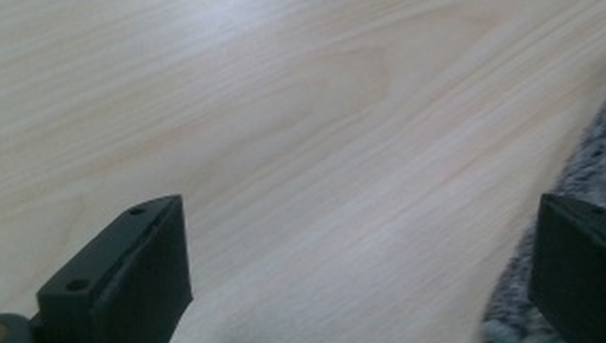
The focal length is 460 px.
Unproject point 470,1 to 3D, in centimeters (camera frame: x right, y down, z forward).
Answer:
(7.6, -7.7, 21.0)

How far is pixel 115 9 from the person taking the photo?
0.205 meters

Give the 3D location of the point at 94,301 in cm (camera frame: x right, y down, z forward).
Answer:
(-3.0, 1.8, 6.5)

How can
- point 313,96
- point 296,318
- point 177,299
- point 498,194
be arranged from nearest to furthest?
point 177,299
point 296,318
point 498,194
point 313,96

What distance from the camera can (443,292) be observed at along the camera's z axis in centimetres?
13.5

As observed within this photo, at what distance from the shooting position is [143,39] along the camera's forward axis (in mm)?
195

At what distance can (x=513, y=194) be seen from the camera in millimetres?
154

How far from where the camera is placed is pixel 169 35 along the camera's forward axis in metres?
0.197

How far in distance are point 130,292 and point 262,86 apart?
12.0cm

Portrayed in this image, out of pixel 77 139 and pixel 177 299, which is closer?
pixel 177 299

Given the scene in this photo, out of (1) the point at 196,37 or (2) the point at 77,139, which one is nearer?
(2) the point at 77,139

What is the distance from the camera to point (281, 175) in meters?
0.158

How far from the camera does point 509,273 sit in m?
0.136

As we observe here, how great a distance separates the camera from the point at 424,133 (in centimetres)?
16.8

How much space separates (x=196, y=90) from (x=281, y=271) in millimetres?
81

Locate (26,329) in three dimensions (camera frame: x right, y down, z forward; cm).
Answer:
(-3.9, 2.2, 6.4)

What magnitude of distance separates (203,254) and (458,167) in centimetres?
9.1

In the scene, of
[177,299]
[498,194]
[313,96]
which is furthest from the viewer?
[313,96]

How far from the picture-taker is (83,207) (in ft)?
0.496

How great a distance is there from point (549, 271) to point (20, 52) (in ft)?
0.669

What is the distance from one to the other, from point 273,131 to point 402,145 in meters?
0.047

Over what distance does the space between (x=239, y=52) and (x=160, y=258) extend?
4.86 inches

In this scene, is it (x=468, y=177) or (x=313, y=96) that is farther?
(x=313, y=96)
